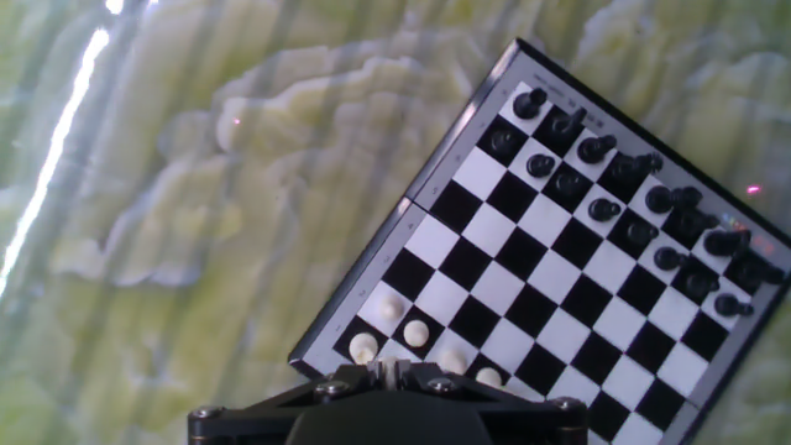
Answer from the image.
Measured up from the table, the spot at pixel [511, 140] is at 2 cm.
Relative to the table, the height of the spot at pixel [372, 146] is 0 cm.
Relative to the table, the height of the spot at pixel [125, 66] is 0 cm.
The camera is 32 cm above the table.
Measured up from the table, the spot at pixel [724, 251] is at 2 cm.
